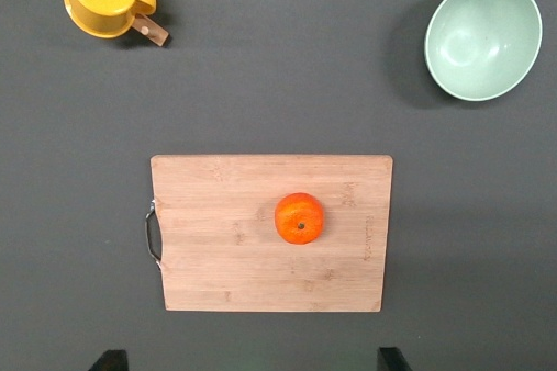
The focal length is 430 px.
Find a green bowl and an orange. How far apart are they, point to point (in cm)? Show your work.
Green bowl: at (483, 32), depth ≈ 53.0 cm
Orange: at (298, 211), depth ≈ 53.9 cm
Difference in the image plane ≈ 32.4 cm
Depth difference = 53.9 - 53.0 = 0.9 cm
Distance = sqrt(difference in the image plane^2 + depth difference^2) = sqrt(32.4^2 + 0.9^2) = 32.4 cm
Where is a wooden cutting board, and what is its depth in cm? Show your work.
Position in the image: (225, 259)
Edges: (160, 233), (387, 233)
Apparent span = 387 - 160 = 227 px
Actual span ≈ 32.5 cm
Depth = focal length * actual span / apparent span = 430 * 32.5 / 227 = 61.6 cm
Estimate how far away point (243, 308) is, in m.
0.653
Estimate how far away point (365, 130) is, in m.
0.578
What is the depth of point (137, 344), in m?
0.686
